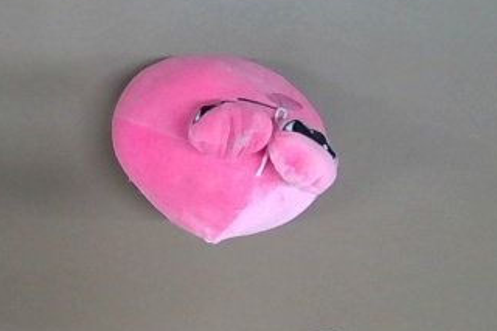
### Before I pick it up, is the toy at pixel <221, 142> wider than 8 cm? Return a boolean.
true

